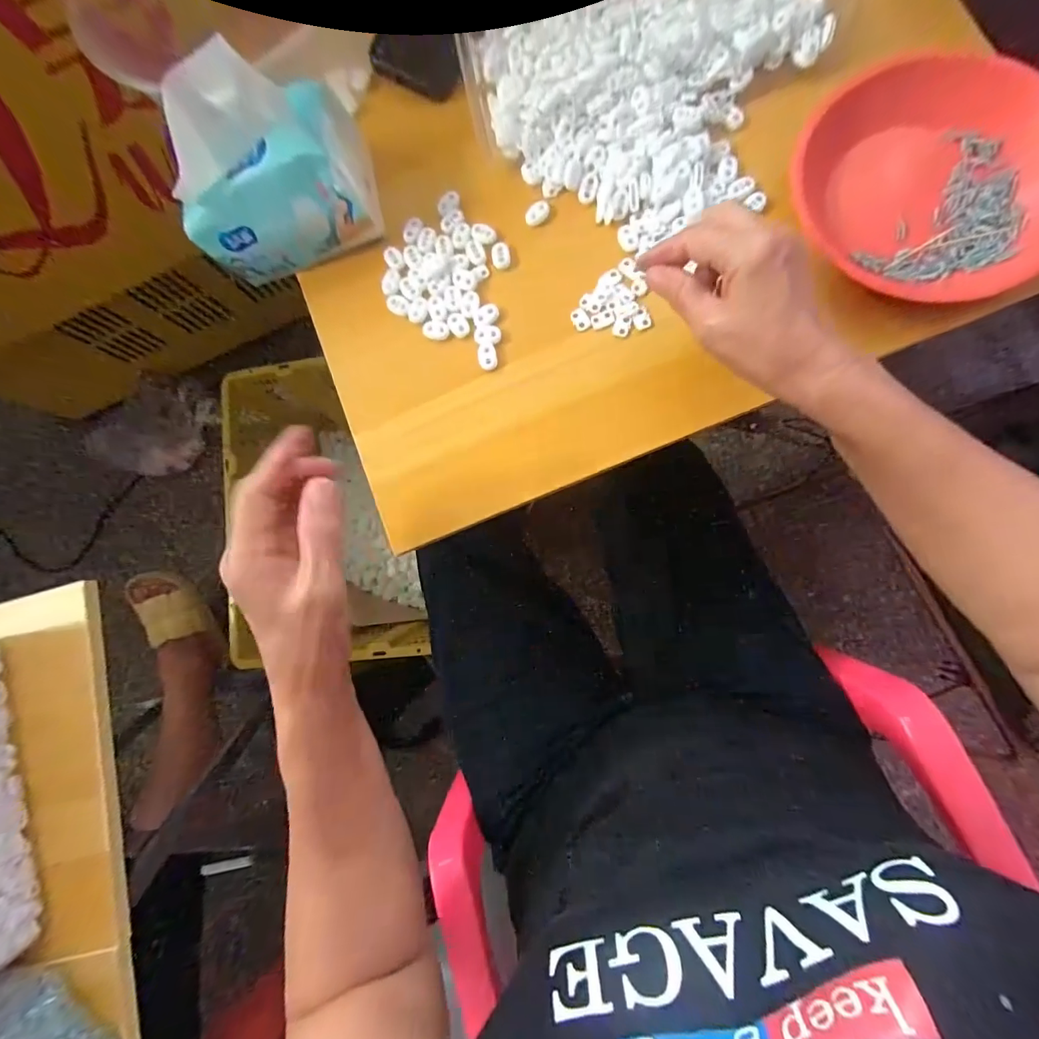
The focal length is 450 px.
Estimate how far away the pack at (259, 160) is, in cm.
35.4
